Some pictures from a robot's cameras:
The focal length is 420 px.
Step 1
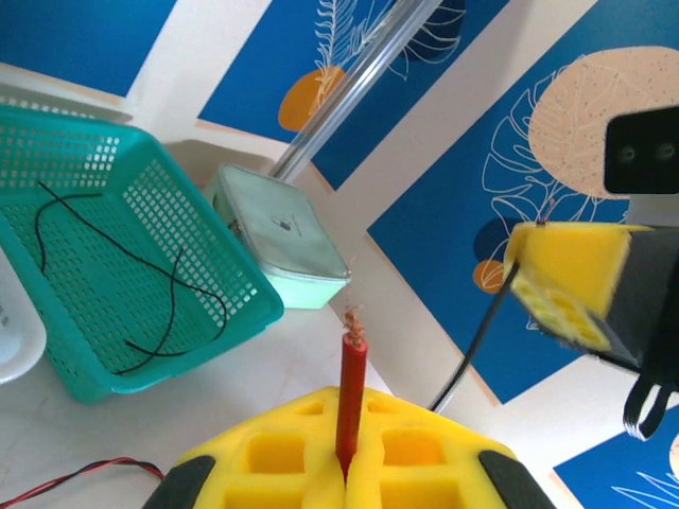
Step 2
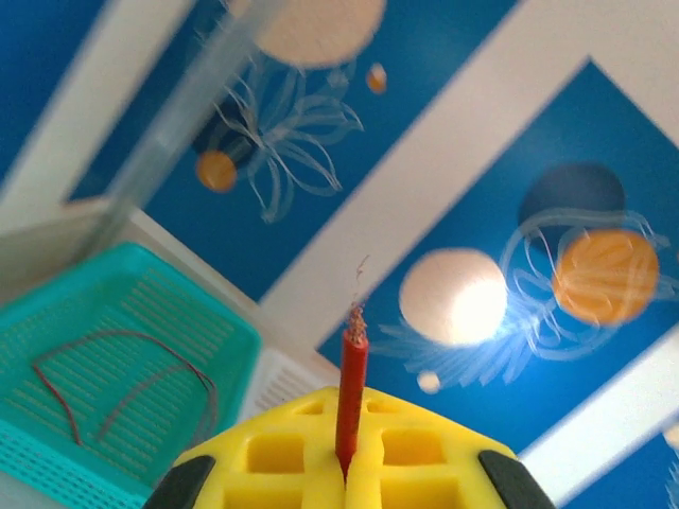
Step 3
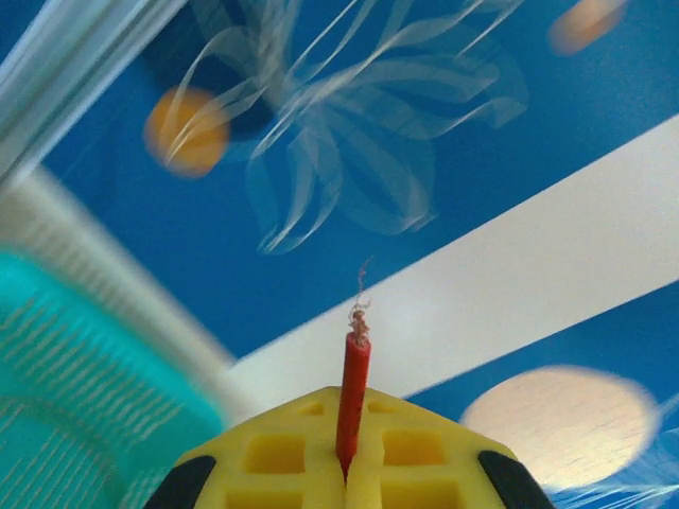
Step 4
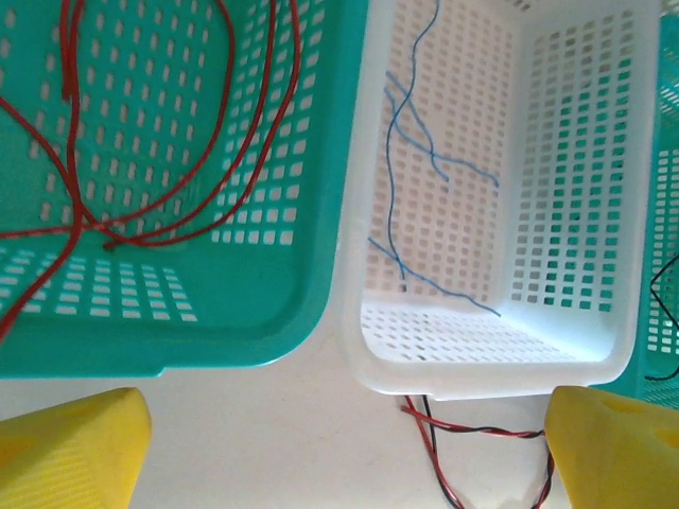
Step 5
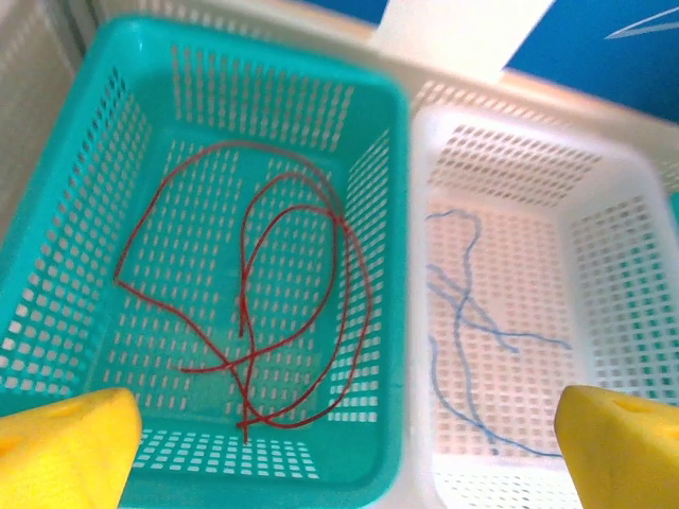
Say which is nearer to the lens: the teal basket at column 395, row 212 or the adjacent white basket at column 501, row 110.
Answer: Going with the teal basket.
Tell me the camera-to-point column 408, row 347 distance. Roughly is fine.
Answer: Its depth is about 293 millimetres.
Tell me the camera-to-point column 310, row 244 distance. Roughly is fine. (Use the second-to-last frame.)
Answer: The camera is 176 millimetres from point column 310, row 244.
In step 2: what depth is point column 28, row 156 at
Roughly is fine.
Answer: That's 420 millimetres.
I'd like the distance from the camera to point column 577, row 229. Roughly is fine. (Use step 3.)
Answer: About 314 millimetres.
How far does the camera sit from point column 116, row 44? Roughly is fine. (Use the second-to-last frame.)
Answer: Estimated at 225 millimetres.
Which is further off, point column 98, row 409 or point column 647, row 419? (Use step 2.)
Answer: That would be point column 647, row 419.
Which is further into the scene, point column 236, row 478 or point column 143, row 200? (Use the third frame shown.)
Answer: Point column 143, row 200, by depth.
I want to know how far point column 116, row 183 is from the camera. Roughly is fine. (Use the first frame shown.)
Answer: Point column 116, row 183 sits about 608 millimetres away.
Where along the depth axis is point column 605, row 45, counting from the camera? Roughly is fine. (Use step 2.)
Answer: Around 581 millimetres.
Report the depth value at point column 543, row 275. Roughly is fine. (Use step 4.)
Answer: It's 356 millimetres away.
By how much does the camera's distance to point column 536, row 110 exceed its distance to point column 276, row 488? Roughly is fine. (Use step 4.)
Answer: Approximately 100 millimetres.
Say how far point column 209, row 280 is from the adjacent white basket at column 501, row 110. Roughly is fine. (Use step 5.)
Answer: It comes to 332 millimetres.
